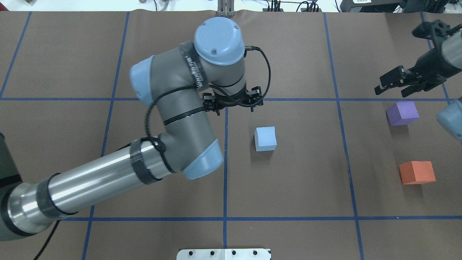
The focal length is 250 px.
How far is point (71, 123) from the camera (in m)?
0.857
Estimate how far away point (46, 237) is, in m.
0.732
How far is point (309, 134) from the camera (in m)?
0.855
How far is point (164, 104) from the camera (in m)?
0.417
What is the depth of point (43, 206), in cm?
41.9
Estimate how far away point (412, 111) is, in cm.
82.2
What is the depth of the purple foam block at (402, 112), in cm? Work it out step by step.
Real size ≈ 7.0 cm
Opposite edges: (398, 102), (405, 122)
Apparent size = sqrt((405 - 398)^2 + (122 - 102)^2) = 21 px
Depth = focal length * real size / apparent size = 250 * 7.0 / 21 = 83.3 cm
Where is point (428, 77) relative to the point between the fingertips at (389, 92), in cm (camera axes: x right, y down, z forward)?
1.0, -1.7, -12.5
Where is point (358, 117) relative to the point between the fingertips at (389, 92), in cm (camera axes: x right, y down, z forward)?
0.7, 5.7, 18.8
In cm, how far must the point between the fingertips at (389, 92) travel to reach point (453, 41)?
19.9
